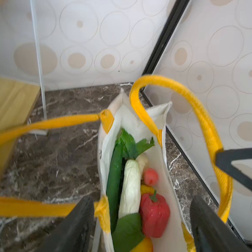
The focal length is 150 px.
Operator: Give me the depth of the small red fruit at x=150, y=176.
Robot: 367 mm
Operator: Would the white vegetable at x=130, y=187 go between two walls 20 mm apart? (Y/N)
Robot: N
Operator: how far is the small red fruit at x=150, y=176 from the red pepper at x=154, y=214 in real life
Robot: 89 mm
